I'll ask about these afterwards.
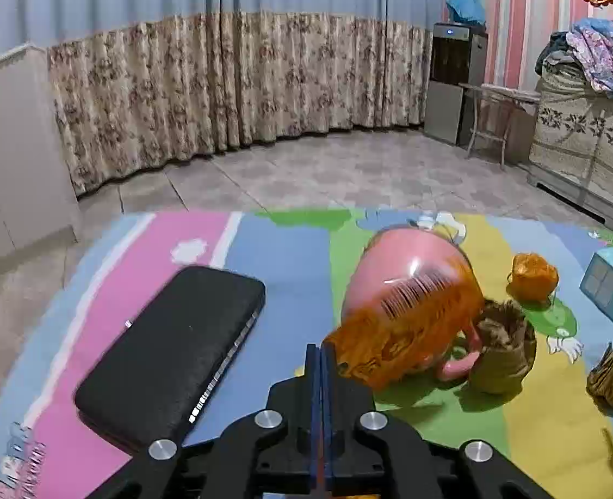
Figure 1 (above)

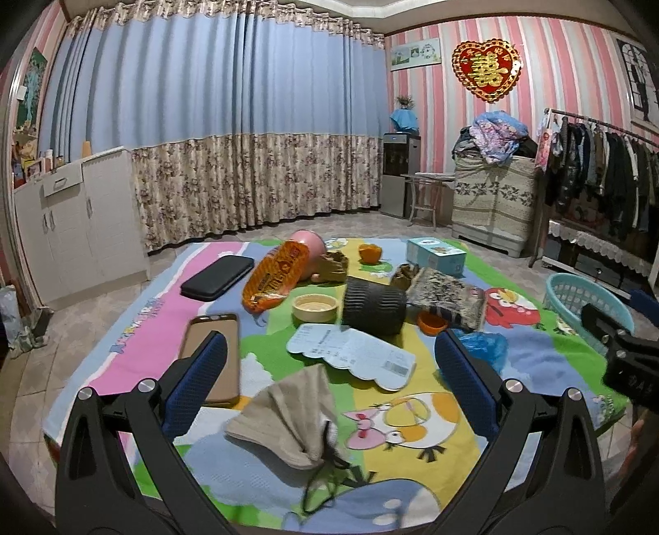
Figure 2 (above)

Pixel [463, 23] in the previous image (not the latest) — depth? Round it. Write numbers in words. two hundred centimetres
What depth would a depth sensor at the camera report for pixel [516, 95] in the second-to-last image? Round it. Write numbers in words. one hundred eighty-two centimetres
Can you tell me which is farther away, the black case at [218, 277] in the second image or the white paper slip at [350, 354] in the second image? the black case
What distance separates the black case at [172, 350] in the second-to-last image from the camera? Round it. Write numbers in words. nineteen centimetres
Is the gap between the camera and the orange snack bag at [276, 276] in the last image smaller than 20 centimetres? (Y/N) N
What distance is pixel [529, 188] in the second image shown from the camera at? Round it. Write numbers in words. one hundred fifty-two centimetres
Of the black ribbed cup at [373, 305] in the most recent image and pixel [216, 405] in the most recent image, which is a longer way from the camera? the black ribbed cup at [373, 305] in the most recent image
